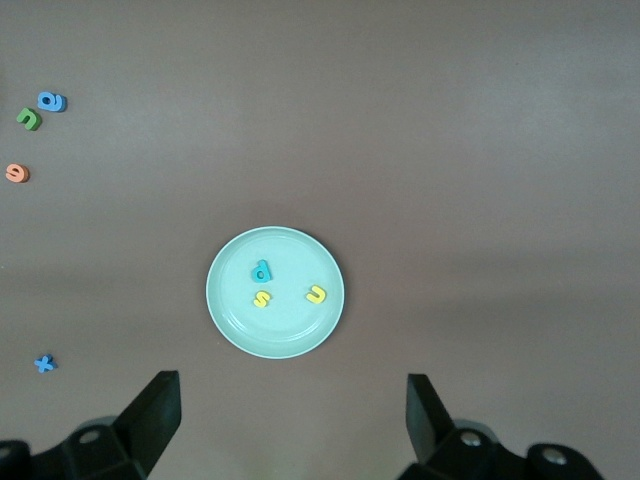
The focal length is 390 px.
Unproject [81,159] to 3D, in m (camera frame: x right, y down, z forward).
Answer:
(-0.348, -0.118, 0.553)

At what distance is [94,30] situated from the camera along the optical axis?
522 millimetres

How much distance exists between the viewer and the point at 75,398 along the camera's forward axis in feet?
2.039

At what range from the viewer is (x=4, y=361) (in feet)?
2.008

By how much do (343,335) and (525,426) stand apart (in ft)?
1.081

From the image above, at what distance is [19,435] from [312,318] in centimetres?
52.9

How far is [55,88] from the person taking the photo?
53.6 centimetres

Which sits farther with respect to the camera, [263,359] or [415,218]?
[263,359]

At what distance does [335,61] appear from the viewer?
1.717ft

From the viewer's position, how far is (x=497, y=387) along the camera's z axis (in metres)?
0.602

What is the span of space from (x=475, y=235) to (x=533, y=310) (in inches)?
5.87

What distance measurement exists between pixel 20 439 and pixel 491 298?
2.597 feet

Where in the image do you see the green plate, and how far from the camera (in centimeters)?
(290,335), 58.6 centimeters

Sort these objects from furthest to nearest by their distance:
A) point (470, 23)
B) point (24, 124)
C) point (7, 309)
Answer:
1. point (7, 309)
2. point (24, 124)
3. point (470, 23)

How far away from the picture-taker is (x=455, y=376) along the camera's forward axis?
60.0 cm

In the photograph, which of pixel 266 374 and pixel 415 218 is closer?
pixel 415 218

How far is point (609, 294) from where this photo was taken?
1.880 feet

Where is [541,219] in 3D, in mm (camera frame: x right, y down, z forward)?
(316, -32, 555)
